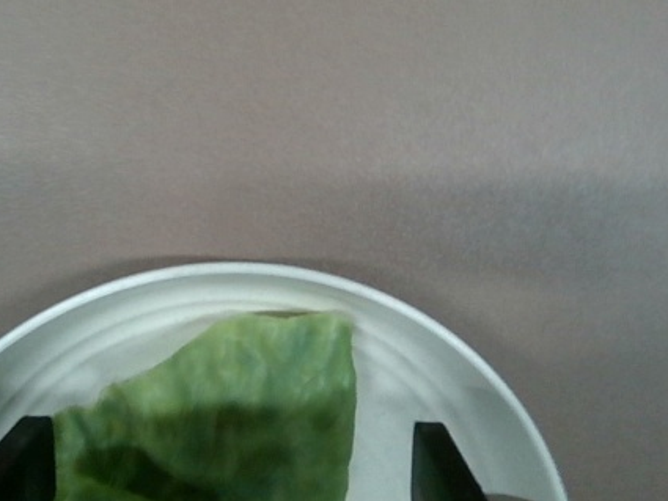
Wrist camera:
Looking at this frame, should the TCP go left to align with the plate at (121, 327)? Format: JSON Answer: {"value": true}
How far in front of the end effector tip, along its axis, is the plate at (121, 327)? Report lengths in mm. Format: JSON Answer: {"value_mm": 6}
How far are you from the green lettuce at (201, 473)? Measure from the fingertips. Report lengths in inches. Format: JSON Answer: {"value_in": 0.5}
